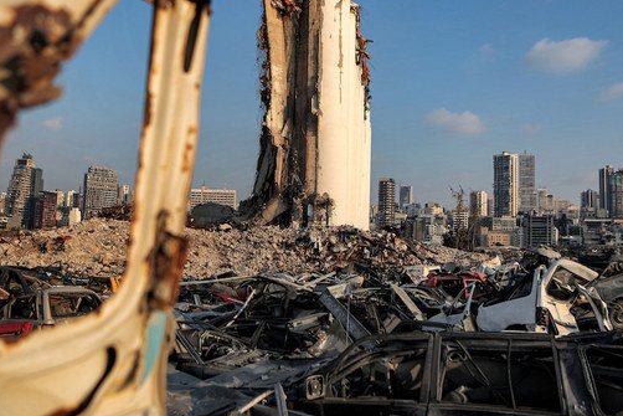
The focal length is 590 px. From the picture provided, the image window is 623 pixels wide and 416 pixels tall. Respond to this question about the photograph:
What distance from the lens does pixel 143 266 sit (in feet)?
5.66

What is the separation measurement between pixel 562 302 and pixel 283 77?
2976cm

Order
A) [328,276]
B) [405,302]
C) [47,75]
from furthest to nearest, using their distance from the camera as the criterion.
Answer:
[328,276]
[405,302]
[47,75]

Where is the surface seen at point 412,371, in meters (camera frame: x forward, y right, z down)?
(5.21, 0.87, 1.42)

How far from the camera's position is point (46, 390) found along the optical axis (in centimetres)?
150

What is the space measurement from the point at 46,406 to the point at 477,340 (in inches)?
152

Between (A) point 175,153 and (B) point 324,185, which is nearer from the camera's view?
(A) point 175,153

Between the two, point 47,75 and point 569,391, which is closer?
point 47,75

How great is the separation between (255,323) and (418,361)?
418 cm

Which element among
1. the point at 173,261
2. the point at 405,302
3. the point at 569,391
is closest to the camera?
the point at 173,261

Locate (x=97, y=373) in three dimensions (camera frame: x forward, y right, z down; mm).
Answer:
(1608, -582, 448)

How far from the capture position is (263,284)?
1053 centimetres

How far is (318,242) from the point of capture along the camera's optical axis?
92.3ft

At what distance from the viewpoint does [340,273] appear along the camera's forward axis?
17.0 m

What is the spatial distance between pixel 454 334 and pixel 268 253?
23.0m

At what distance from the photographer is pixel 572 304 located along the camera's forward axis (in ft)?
28.9

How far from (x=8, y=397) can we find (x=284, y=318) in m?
7.77

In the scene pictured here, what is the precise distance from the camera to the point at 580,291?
28.3ft

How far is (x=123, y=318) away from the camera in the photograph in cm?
165

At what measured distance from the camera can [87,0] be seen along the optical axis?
1409mm

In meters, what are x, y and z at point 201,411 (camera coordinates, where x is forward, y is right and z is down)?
(4.49, -0.83, 1.53)

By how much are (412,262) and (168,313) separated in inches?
1018

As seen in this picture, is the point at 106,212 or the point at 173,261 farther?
the point at 106,212
